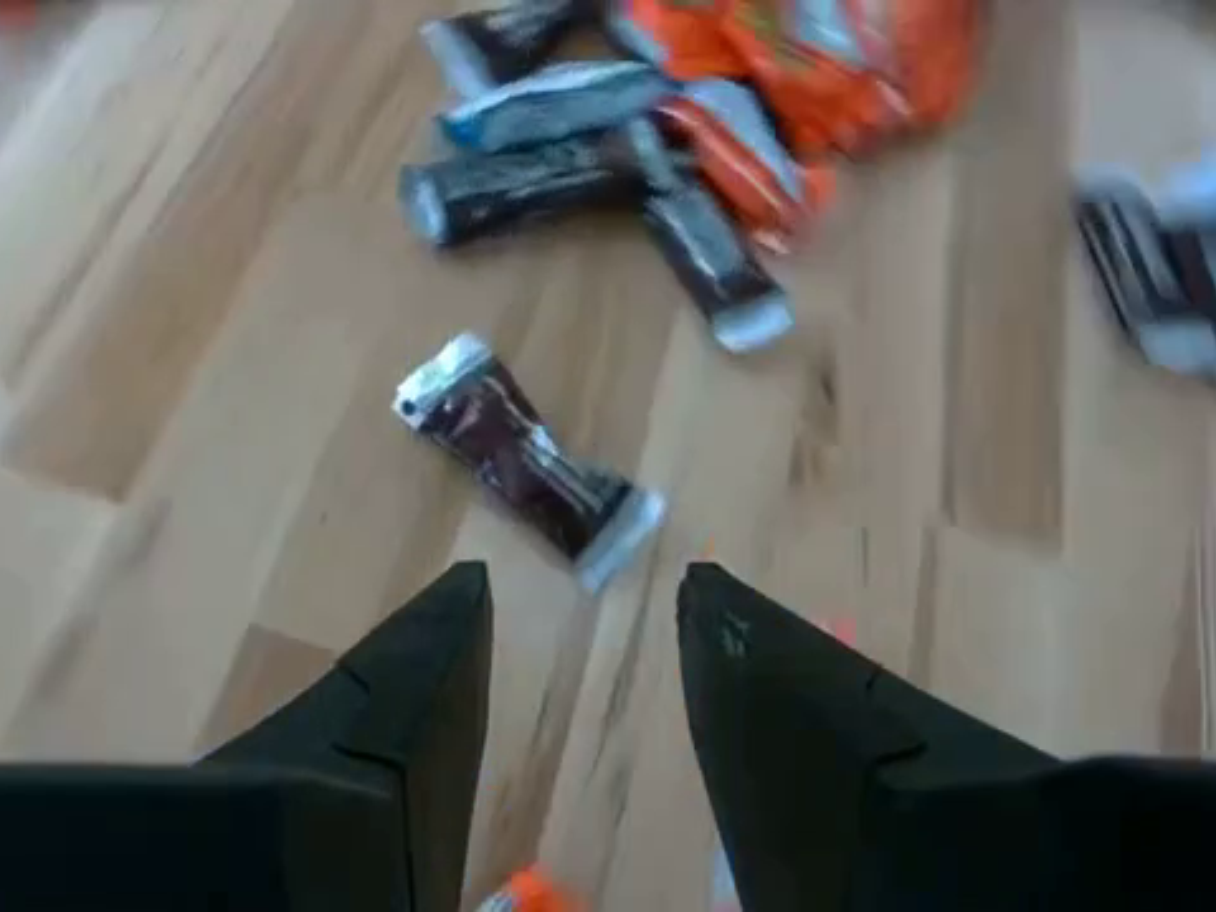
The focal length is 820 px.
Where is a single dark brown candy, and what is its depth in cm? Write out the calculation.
Pixel: (525, 462)
Edge pixels: (424, 363), (630, 551)
Apparent size = sqrt((630 - 424)^2 + (551 - 363)^2) = 279 px
True size ≈ 7.9 cm
Distance = focal length * true size / apparent size = 820 * 7.9 / 279 = 23.2 cm
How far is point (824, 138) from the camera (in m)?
0.285
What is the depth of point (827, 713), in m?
0.066
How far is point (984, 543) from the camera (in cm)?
24.9
